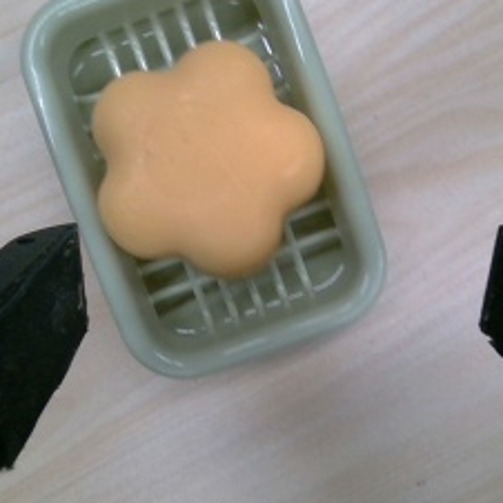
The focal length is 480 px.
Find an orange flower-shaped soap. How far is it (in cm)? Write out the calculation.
Position in the image: (210, 156)
Edges: (99, 208), (313, 124)
Size in pixels = sqrt((313 - 99)^2 + (208 - 124)^2) = 230 px
True size: about 6.5 cm
Depth = focal length * true size / size in pixels = 480 * 6.5 / 230 = 13.6 cm
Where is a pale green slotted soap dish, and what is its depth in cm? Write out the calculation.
Position in the image: (363, 268)
Edges: (70, 206), (339, 112)
Size in pixels = sqrt((339 - 70)^2 + (206 - 112)^2) = 285 px
True size: about 8.9 cm
Depth = focal length * true size / size in pixels = 480 * 8.9 / 285 = 15.0 cm
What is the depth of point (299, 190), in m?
0.136
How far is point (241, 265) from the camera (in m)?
0.136
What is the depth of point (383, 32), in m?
0.174
